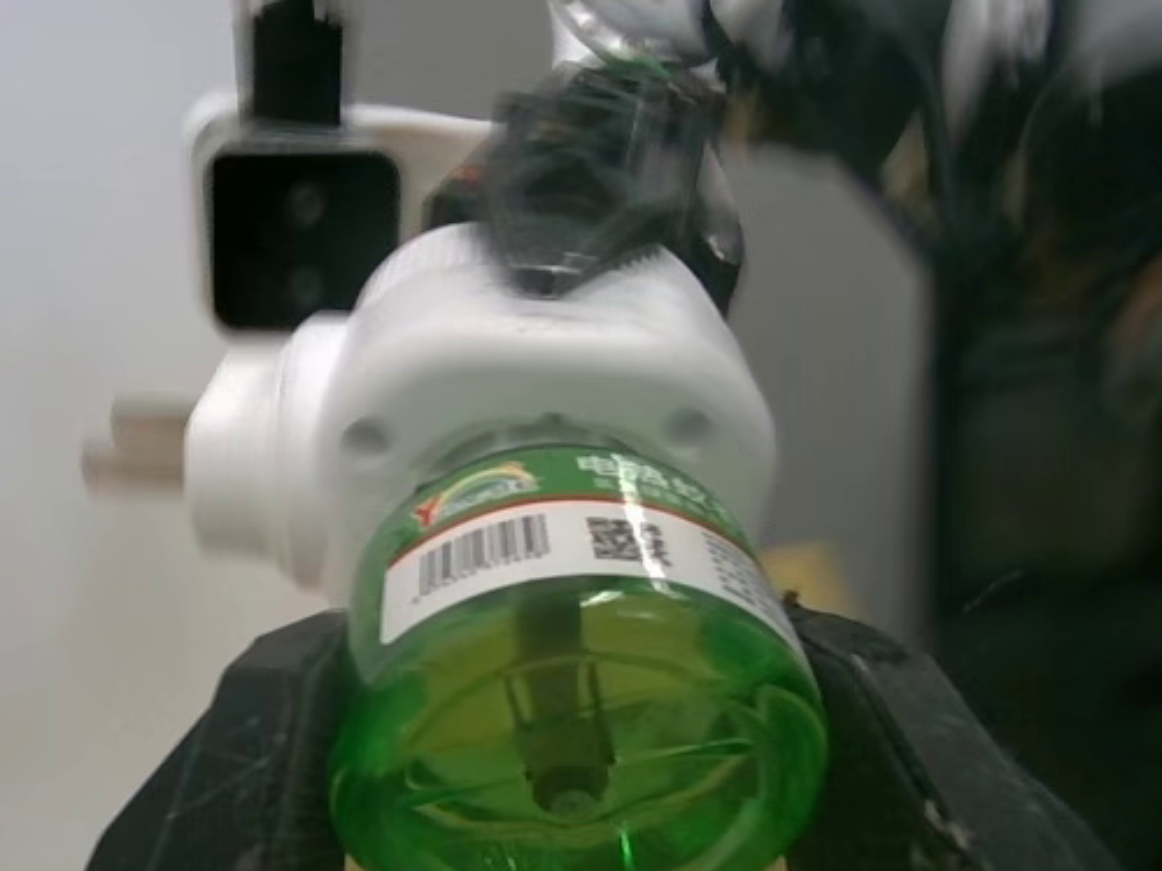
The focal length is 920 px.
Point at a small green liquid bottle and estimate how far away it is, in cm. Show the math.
Pixel: (578, 751)
Opposite edges: (362, 692), (816, 692)
Size in the image = 816 − 362 = 454 px
Real size ≈ 3.6 cm
Depth = focal length × real size / size in the image = 920 × 3.6 / 454 = 7.3 cm
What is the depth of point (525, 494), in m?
0.08
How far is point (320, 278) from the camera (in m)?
0.19
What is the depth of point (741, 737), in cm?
7.4
